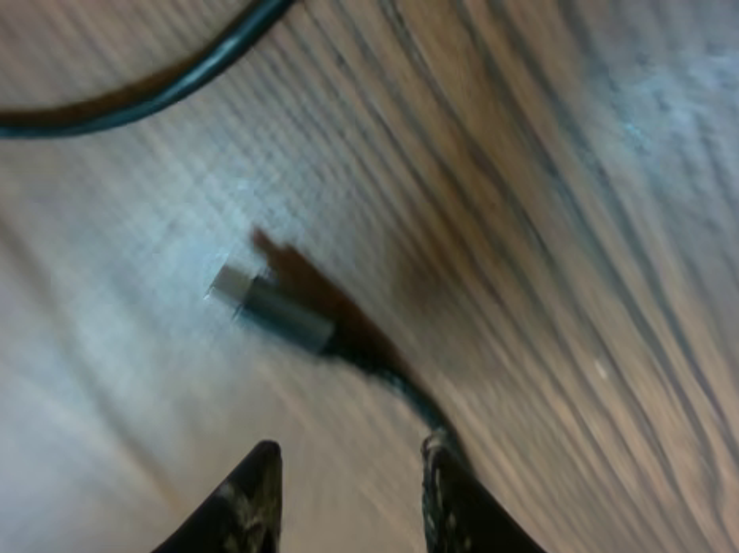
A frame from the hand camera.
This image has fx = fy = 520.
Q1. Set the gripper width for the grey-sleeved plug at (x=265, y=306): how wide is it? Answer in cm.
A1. About 1.0 centimetres, judging by the image.

